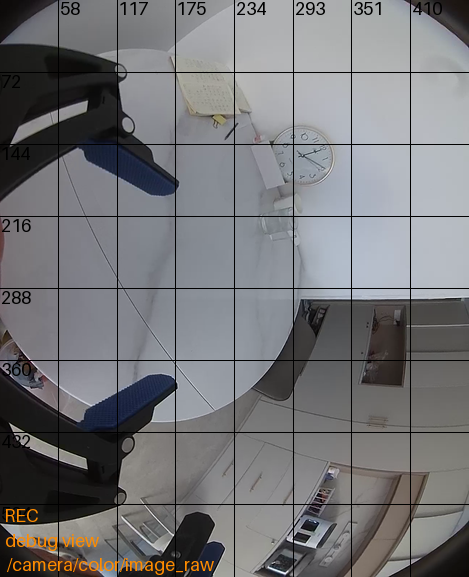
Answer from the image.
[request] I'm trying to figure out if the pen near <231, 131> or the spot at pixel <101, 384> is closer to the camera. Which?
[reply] the spot at pixel <101, 384>
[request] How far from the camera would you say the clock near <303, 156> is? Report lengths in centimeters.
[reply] approx. 74.0 cm
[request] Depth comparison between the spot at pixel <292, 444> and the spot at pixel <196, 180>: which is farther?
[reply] the spot at pixel <292, 444>
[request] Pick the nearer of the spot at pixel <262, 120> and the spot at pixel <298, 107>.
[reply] the spot at pixel <298, 107>
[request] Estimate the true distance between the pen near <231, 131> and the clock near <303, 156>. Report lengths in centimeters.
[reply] approx. 29.7 cm
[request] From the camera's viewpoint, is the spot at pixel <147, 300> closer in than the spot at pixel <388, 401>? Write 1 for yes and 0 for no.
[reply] 1
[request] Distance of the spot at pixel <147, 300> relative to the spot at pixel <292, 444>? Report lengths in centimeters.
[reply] approx. 178.6 cm
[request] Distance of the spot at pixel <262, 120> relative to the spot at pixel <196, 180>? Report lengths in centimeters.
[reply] approx. 50.8 cm
